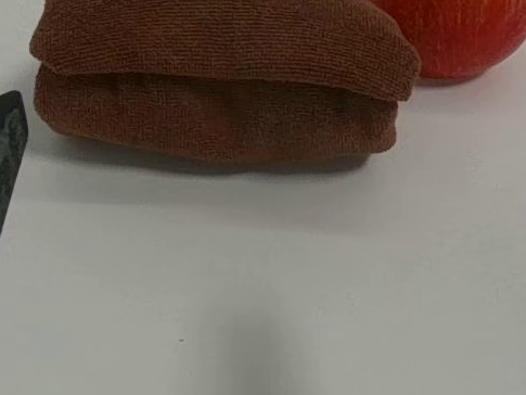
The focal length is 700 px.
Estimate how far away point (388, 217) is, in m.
0.242
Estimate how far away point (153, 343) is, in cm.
20.4
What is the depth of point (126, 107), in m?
0.231
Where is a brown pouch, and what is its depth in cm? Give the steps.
Pixel: (220, 62)
Edges: (38, 26), (407, 97)
Span in the image = √((407 − 38)² + (97 − 26)²) = 376 px
Physical span ≈ 11.9 cm
Depth = focal length × physical span ÷ span in the image = 700 × 11.9 ÷ 376 = 22.2 cm
